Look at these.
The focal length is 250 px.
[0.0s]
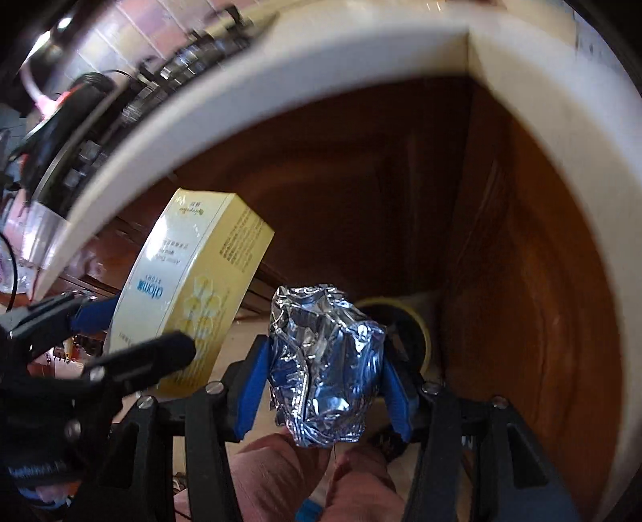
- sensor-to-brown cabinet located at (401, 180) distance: 0.245 meters
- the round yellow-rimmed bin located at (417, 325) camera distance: 0.529 meters
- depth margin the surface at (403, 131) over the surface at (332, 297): 0.071 meters
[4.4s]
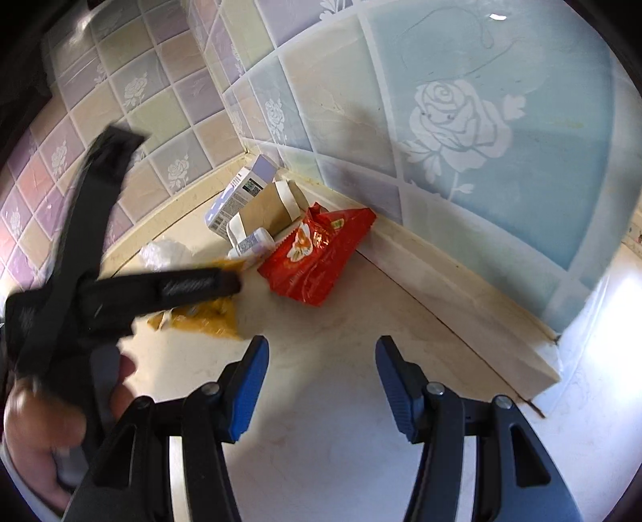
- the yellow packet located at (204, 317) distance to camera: 0.170 meters
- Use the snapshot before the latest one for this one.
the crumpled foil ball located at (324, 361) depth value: 0.091 meters
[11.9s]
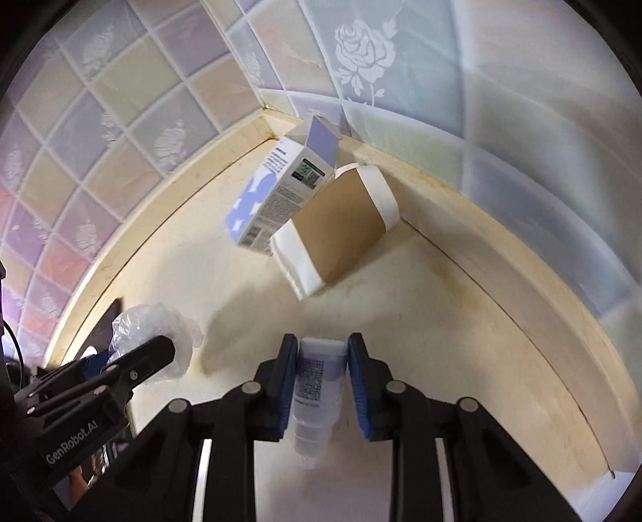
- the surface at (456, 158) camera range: 0.095 meters
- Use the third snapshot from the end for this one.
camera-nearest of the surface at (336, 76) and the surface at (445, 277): the surface at (336, 76)
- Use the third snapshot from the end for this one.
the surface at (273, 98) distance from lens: 0.127 meters
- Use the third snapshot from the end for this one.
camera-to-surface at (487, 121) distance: 0.126 meters
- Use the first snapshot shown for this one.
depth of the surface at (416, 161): 0.214 meters
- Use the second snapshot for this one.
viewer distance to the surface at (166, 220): 0.399 meters
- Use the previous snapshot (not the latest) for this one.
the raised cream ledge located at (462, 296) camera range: 0.114 meters
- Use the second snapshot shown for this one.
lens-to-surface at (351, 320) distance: 0.165 meters
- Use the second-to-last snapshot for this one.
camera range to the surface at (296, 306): 0.189 meters
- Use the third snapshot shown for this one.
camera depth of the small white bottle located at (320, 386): 0.106 meters
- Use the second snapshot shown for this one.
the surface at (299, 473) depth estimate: 0.105 meters
